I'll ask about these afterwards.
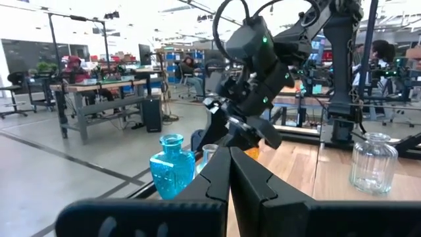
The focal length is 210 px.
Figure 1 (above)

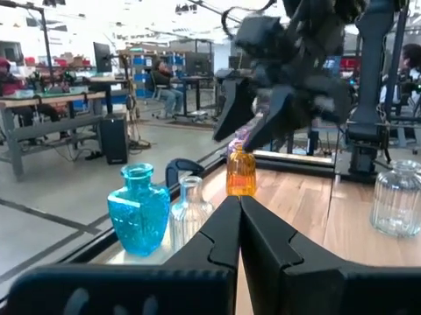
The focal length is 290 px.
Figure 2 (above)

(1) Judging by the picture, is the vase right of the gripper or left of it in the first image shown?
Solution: Right
